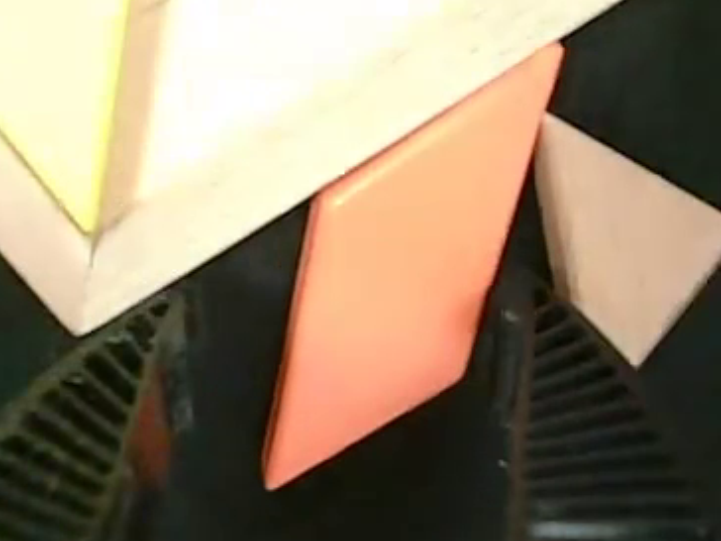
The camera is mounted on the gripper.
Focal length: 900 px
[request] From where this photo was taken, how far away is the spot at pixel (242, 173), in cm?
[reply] Maybe 11.7 cm.
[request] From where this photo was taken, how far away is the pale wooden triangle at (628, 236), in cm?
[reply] Maybe 13.1 cm.
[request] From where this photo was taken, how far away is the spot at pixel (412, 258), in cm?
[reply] Maybe 13.0 cm.
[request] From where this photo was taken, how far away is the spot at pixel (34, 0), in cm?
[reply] Maybe 10.4 cm.
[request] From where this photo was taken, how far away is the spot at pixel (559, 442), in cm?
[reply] Maybe 9.9 cm.
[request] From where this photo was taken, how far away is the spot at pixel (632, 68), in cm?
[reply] Maybe 12.5 cm.
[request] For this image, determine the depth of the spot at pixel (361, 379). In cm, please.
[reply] It's roughly 13.8 cm from the lens.
